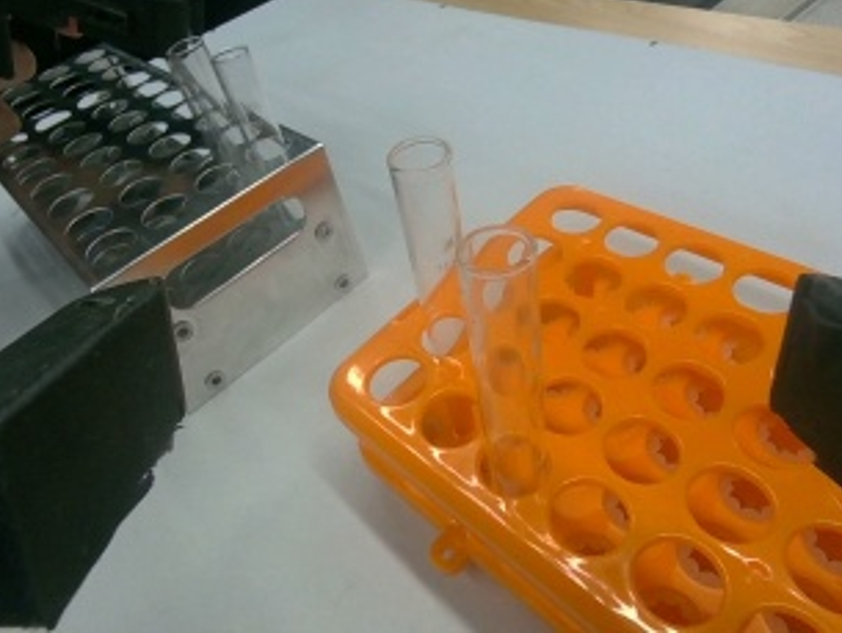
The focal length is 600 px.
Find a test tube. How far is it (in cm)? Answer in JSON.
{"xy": [495, 250], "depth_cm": 11.7}
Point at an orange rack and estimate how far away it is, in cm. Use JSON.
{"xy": [688, 529], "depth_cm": 13.2}
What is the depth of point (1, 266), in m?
0.356
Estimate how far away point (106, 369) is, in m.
0.068
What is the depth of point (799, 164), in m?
0.284
